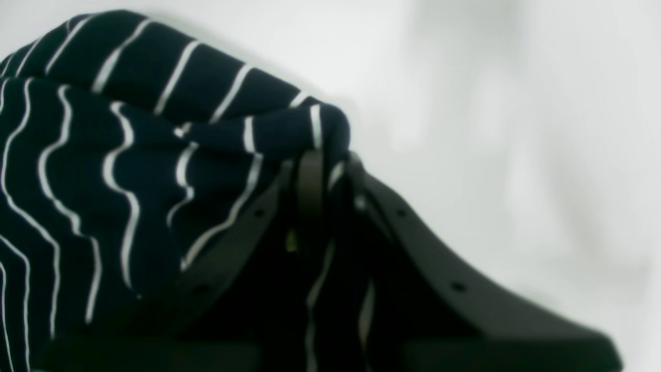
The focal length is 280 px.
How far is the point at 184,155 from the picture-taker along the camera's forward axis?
12.8cm

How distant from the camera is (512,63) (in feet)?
0.347

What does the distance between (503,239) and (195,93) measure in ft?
0.463

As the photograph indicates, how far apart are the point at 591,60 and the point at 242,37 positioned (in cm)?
14.1

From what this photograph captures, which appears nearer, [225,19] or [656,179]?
[656,179]

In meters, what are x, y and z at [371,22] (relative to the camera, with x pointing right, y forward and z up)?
(0.017, 0.119, 0.069)

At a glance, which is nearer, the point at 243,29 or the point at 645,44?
the point at 645,44

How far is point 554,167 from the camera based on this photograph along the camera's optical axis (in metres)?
0.100

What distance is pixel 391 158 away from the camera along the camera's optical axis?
0.372 feet

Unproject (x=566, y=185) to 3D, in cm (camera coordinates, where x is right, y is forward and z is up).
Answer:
(8.3, 9.9, 0.0)

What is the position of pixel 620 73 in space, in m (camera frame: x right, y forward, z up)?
(0.102, 0.097, 0.040)

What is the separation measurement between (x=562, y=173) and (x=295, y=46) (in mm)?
117

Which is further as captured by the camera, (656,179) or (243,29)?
(243,29)

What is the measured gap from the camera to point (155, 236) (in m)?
0.134

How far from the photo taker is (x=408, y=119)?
113 millimetres

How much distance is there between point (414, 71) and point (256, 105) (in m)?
0.068

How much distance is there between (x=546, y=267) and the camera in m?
0.098

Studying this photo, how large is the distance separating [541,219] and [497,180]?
0.020 m

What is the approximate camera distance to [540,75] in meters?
0.103

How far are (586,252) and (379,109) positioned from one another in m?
0.089

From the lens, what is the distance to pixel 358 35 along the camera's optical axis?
12.0cm
